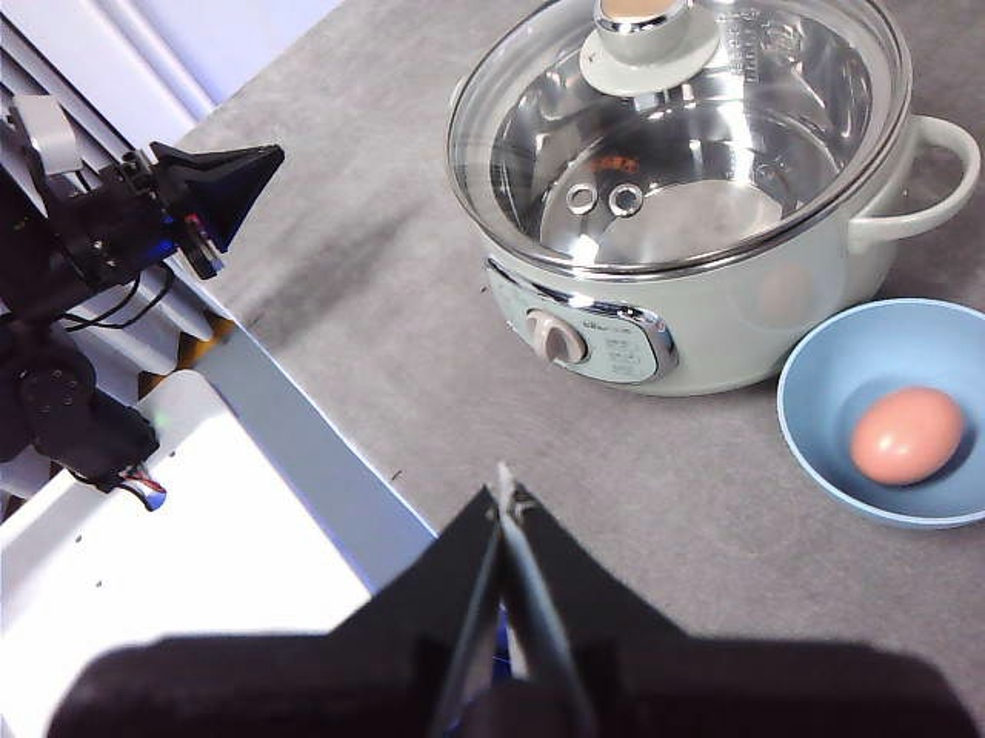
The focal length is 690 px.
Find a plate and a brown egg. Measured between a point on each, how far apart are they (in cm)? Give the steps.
Plate: pixel (839, 400), depth ≈ 38.4 cm
Brown egg: pixel (908, 435), depth ≈ 34.0 cm
Difference across the image ≈ 1.9 cm
Depth difference = 38.4 − 34.0 = 4.4 cm
Straight-line distance = √(difference across the image² + depth difference²) = √(1.9² + 4.4²) = 4.8 cm
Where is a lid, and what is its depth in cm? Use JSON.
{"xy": [693, 129], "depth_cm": 45.5}
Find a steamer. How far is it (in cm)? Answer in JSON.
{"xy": [724, 308], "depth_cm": 33.6}
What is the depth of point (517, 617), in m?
0.10
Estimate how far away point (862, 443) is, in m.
0.35
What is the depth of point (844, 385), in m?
0.38
